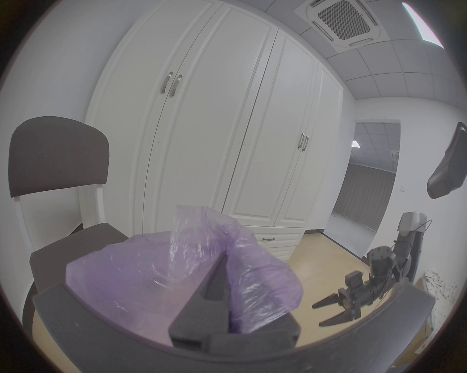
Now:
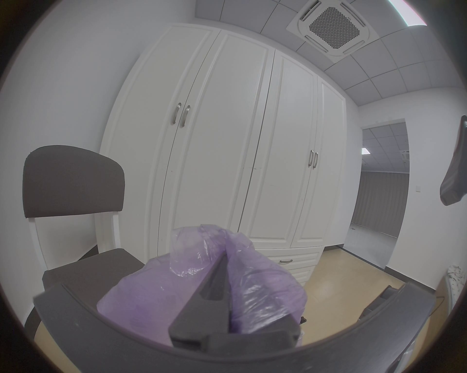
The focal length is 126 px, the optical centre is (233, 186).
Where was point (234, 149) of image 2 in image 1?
[224, 123]
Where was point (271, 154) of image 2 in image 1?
[261, 131]
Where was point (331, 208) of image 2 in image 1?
[316, 192]
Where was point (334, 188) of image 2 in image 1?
[321, 173]
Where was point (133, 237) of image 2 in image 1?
[118, 212]
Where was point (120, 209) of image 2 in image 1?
[105, 181]
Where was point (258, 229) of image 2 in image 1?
[244, 206]
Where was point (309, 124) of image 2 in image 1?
[303, 107]
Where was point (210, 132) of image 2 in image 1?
[201, 104]
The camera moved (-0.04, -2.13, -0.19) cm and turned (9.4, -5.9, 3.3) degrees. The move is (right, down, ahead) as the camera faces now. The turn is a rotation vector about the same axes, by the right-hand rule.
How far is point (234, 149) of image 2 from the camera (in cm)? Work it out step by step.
Same point in image 1: (224, 123)
Lens distortion: too large to triangulate
Estimated depth: about 59.4 cm
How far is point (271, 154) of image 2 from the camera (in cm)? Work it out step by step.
Same point in image 1: (261, 131)
Lens distortion: small
Without the rotation = (261, 131) rotated by (-9.4, 5.9, -3.3) degrees = (270, 151)
Parallax in y = 151 - 154 = -3 px, too small to triangulate
Estimated depth: about 64.2 cm
